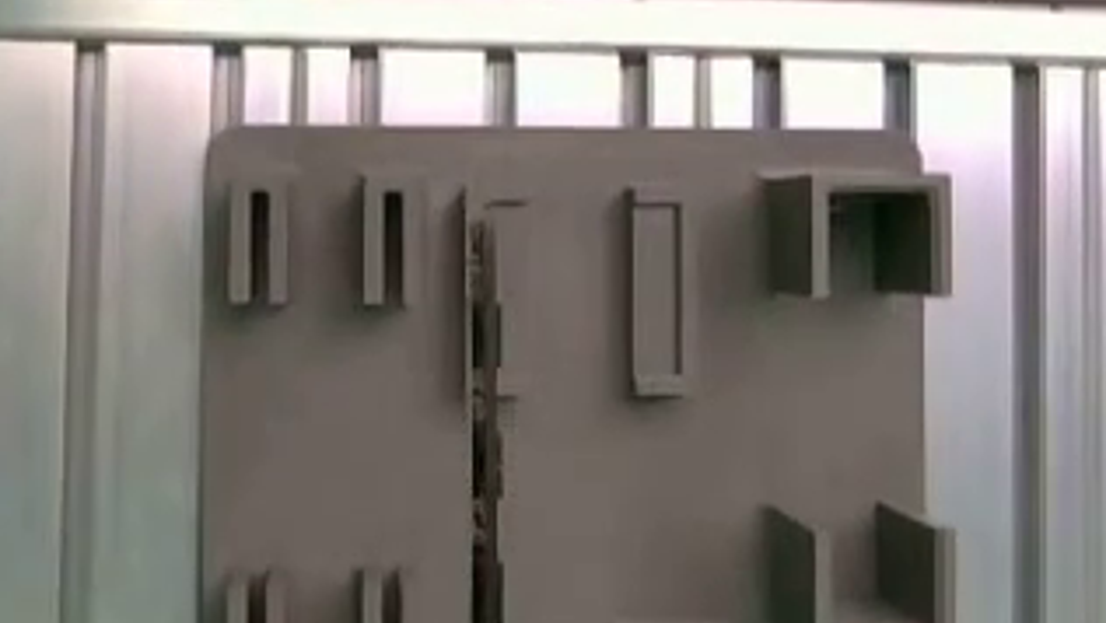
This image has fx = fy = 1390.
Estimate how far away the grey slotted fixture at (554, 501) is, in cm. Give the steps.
Actual span ≈ 20.5 cm
Opposite edges: (203, 498), (917, 505)
Span in the image = √((917 - 203)² + (505 - 498)²) = 714 px
Distance from the camera = focal length × actual span / span in the image = 1390 × 20.5 / 714 = 39.9 cm
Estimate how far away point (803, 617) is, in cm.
36.7
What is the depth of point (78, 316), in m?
0.396
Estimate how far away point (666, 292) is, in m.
0.390
